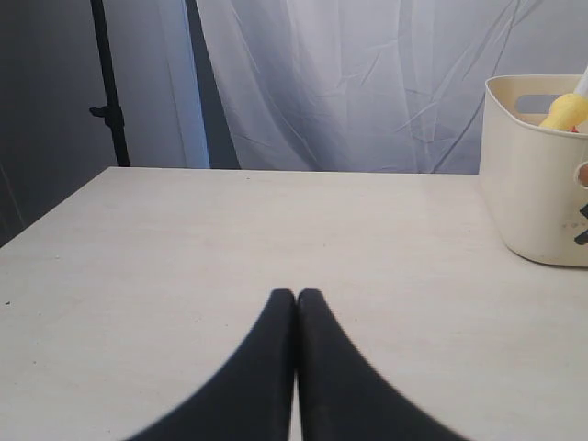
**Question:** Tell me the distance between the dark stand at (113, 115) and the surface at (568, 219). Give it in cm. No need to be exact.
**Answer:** I'd say 72 centimetres.

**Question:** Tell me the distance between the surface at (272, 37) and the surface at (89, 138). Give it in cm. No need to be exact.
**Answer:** I'd say 57 centimetres.

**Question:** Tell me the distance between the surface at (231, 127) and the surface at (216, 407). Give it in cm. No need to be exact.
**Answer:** I'd say 95 centimetres.

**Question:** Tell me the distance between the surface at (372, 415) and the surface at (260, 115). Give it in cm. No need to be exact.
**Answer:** I'd say 91 centimetres.

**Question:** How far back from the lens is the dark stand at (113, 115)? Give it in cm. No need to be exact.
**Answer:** I'd estimate 82 centimetres.

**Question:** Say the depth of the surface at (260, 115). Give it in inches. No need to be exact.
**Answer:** Roughly 37 inches from the viewpoint.

